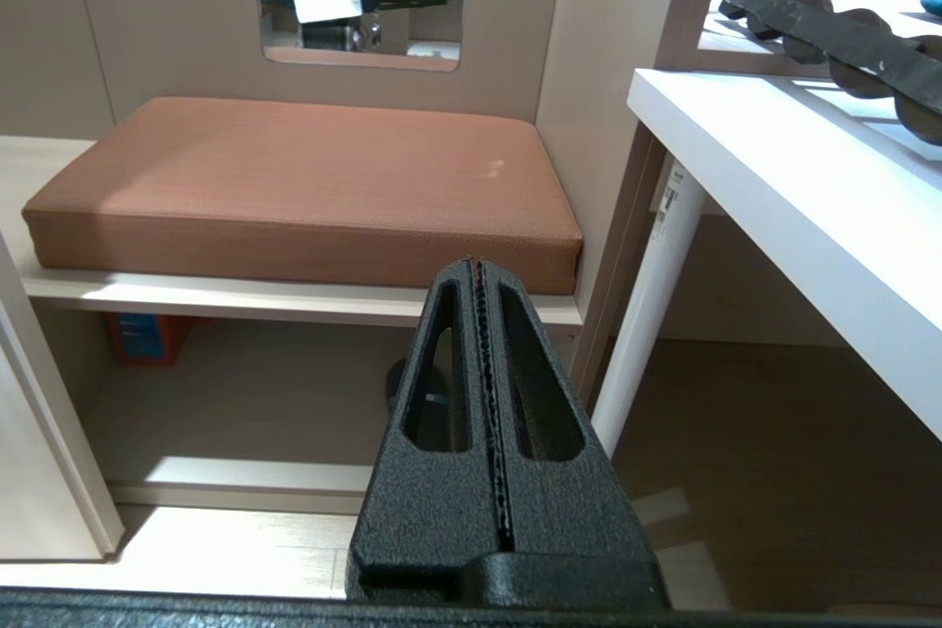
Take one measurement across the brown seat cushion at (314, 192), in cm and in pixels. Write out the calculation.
True span ≈ 67.3 cm
Edges: (53, 178), (568, 206)
Span in pixels = √((568 - 53)² + (206 - 178)²) = 516 px
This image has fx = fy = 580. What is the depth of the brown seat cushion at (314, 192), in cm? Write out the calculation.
Depth = focal length · true span / span in pixels = 580 · 67.3 / 516 = 75.6 cm
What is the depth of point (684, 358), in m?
1.32
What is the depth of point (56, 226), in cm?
70.5
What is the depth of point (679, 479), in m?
1.07
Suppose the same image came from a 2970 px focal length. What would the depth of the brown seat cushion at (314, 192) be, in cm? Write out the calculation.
Depth = focal length · true span / span in pixels = 2970 · 67.3 / 516 = 387.4 cm
